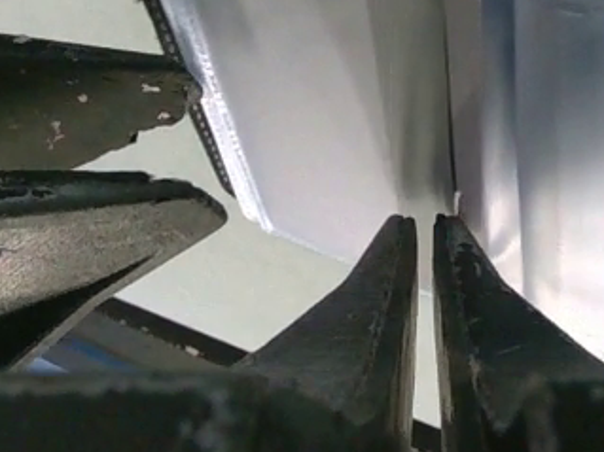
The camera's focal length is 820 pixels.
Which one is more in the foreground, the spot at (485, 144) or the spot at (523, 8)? the spot at (523, 8)
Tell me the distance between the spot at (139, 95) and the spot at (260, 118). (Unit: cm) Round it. 2cm
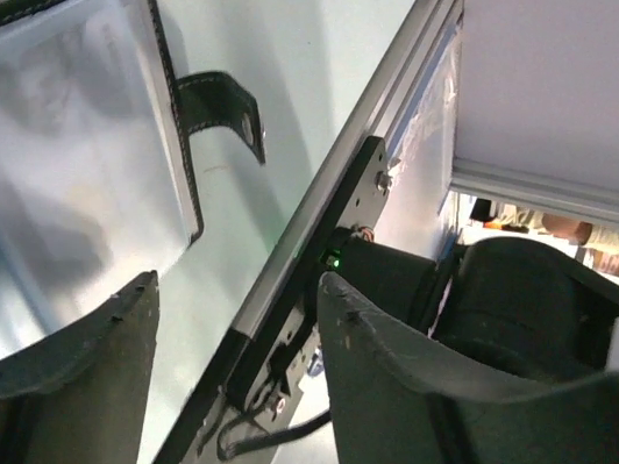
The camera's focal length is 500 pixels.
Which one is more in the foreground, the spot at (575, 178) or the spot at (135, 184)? the spot at (135, 184)
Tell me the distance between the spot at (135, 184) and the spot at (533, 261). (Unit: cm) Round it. 20cm
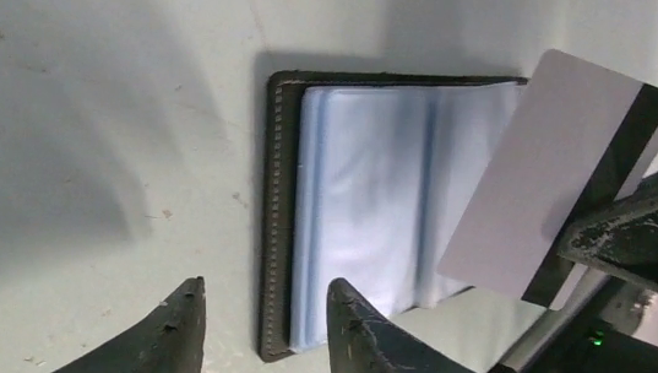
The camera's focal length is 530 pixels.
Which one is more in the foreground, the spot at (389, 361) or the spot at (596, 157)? the spot at (389, 361)
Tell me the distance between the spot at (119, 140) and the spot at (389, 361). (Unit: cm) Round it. 10cm
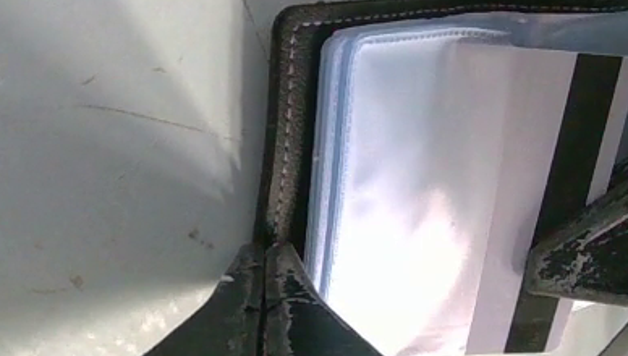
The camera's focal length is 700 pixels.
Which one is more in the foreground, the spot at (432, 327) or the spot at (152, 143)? the spot at (152, 143)
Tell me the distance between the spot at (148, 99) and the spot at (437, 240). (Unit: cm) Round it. 8cm
